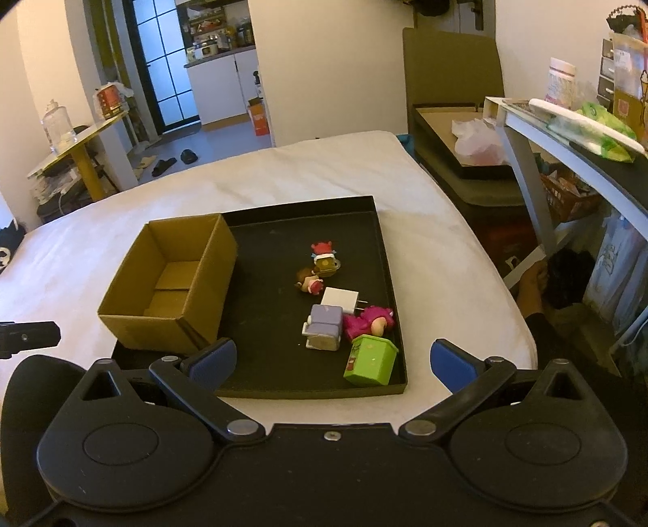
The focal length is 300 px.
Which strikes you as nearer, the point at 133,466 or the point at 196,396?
the point at 133,466

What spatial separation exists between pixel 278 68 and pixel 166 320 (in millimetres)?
1591

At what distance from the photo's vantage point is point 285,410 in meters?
0.315

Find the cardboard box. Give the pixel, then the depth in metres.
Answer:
[170,283], 0.455 metres

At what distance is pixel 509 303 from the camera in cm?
37.2

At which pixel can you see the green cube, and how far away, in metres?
(369, 360), 0.310 metres

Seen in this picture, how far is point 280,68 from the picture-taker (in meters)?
1.385

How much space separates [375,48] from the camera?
1358mm

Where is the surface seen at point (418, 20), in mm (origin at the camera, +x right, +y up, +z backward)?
(471, 1350, -1189)

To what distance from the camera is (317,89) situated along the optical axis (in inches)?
59.14

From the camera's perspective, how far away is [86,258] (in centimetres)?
58.1

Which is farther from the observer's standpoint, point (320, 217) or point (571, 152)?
point (320, 217)

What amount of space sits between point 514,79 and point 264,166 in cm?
88.2

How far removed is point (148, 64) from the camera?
88.23 inches

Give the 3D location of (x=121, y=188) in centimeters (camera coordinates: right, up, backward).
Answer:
(-141.3, 52.9, -160.9)

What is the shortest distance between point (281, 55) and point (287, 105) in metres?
0.309

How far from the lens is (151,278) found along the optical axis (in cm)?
44.4

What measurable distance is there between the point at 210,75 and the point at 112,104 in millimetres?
1699

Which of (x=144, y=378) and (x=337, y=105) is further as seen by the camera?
(x=337, y=105)
